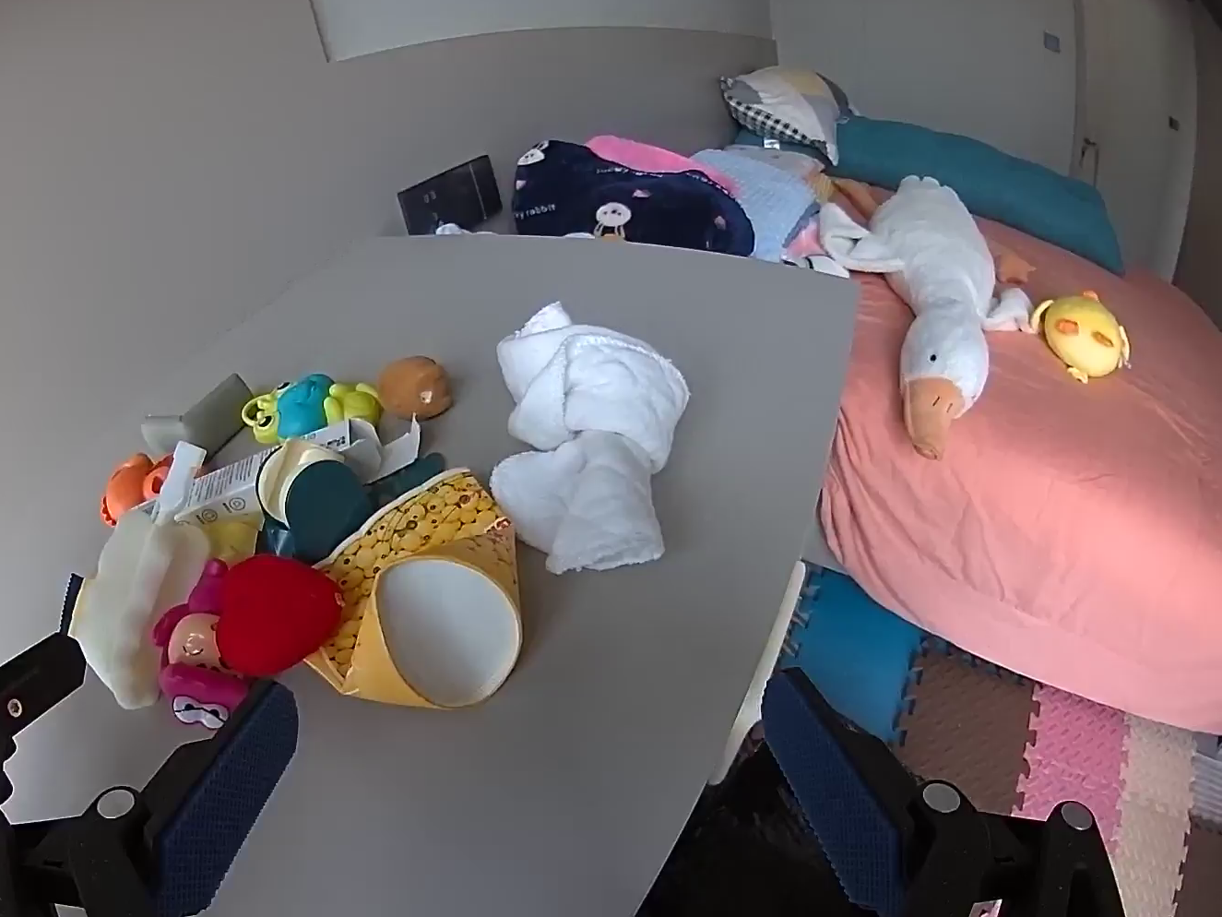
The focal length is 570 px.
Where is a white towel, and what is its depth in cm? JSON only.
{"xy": [598, 398], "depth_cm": 20.5}
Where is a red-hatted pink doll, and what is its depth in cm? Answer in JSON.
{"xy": [254, 618], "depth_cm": 17.3}
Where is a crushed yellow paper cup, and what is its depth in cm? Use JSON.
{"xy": [428, 577], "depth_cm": 16.7}
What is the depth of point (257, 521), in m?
0.233
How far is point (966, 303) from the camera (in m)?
0.635
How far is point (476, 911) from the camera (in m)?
0.135
